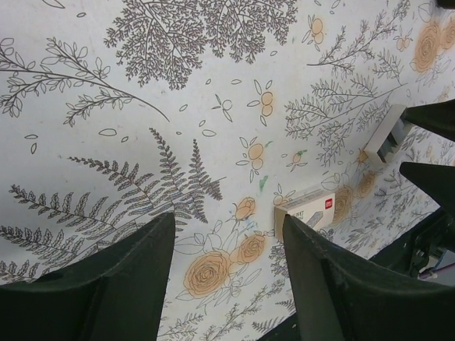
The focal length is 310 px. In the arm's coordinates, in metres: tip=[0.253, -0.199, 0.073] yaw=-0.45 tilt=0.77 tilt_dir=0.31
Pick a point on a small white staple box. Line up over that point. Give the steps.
Small white staple box: at (312, 208)
Going straight down, the gripper lands at: (179, 186)
Error right in the picture: about 0.108 m
Error up in the picture: about -0.038 m
Picture right, in the arm's axes = (cos(yaw), sin(yaw)) = (cos(-0.45), sin(-0.45)) = (0.900, -0.435)
Picture up, in the arm's axes = (-sin(yaw), cos(yaw)) = (0.435, 0.900)
Move = error right * picture right + error up * picture up = 0.108 * (0.900, -0.435) + (-0.038) * (0.435, 0.900) = (0.081, -0.081) m
Target = tip + move = (0.253, -0.199) + (0.081, -0.081) = (0.334, -0.280) m
Length of the move = sqrt(0.081^2 + (-0.081)^2) = 0.115 m
Lined up before moving (within 0.02 m)? 0.115 >= 0.02, so no
